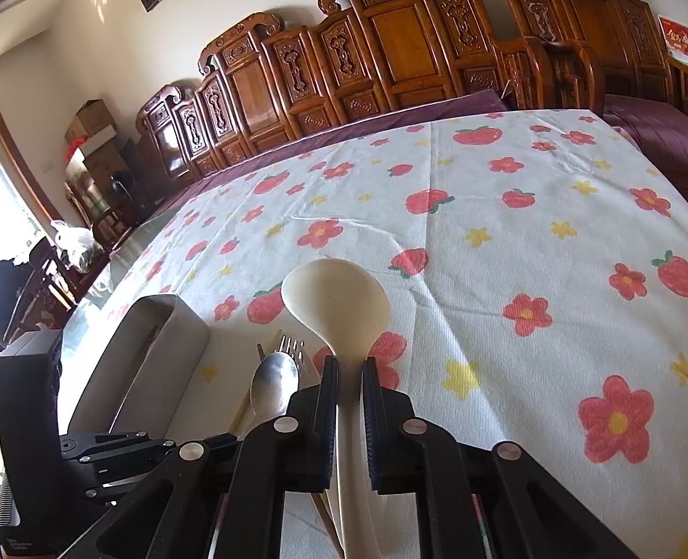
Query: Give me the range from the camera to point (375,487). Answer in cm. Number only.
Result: 6.4
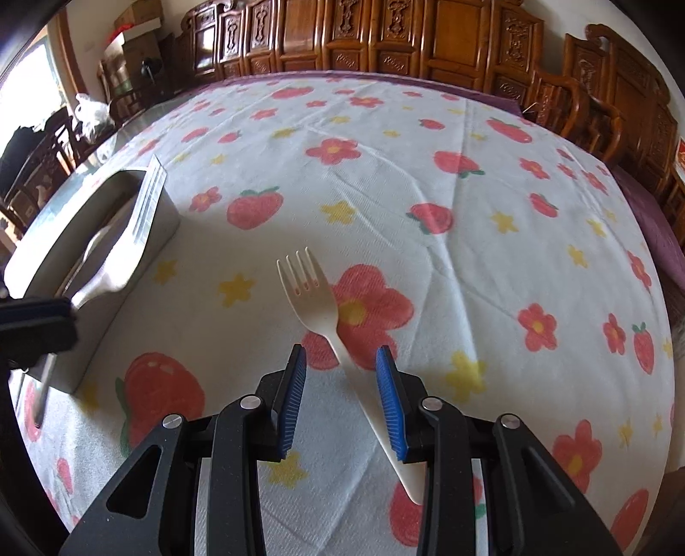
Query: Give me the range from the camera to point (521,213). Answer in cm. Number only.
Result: 18.9
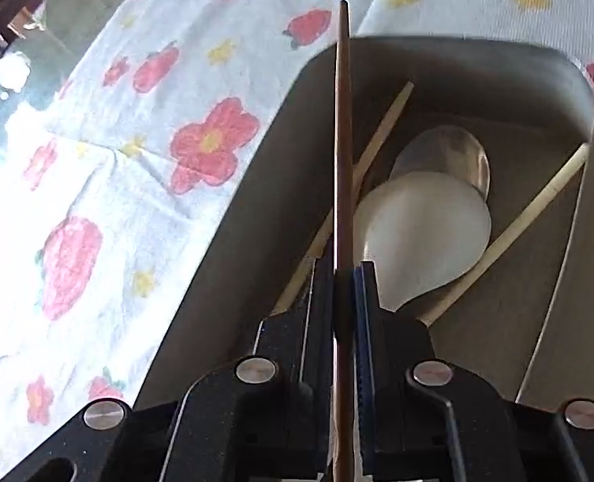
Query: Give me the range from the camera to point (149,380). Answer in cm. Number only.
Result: 17.2
